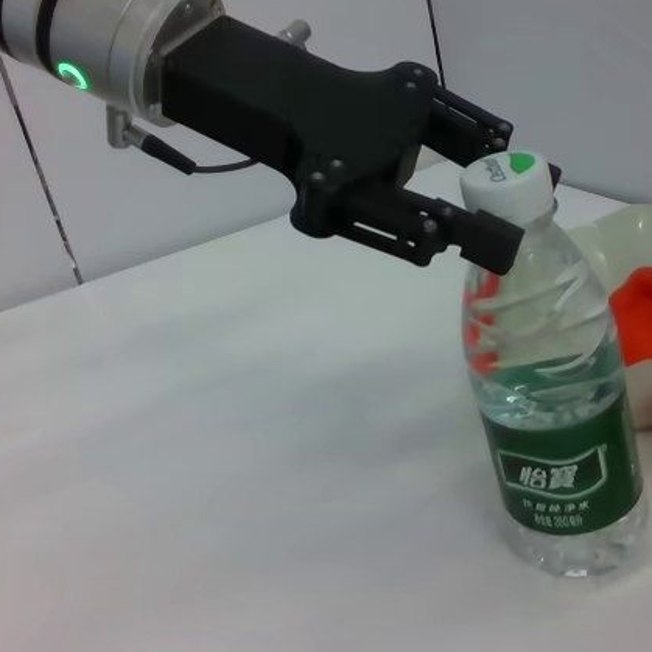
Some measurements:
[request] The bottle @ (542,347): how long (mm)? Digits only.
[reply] 181
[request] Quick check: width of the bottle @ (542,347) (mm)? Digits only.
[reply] 61
